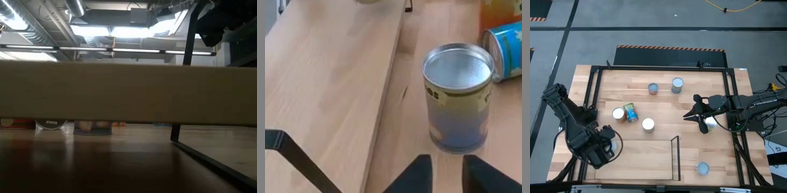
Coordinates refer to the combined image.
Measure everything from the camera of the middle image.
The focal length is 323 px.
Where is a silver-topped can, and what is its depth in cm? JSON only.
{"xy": [458, 101], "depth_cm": 29.4}
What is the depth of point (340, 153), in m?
0.314
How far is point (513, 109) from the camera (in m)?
0.392
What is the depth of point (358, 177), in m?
0.294
